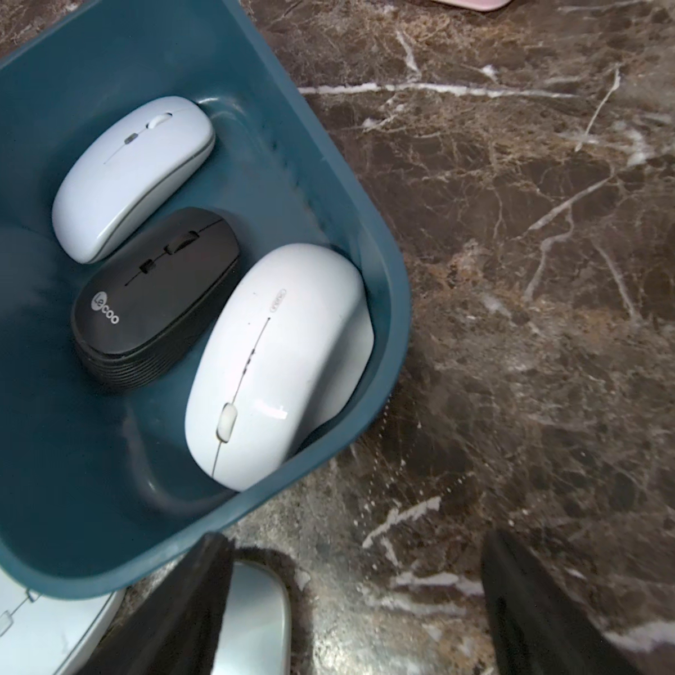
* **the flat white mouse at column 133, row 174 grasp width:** 5.2 cm.
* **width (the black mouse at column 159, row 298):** 5.7 cm.
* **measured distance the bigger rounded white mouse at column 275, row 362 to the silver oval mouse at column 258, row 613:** 9.1 cm.
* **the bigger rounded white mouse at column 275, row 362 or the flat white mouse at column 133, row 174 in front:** The bigger rounded white mouse.
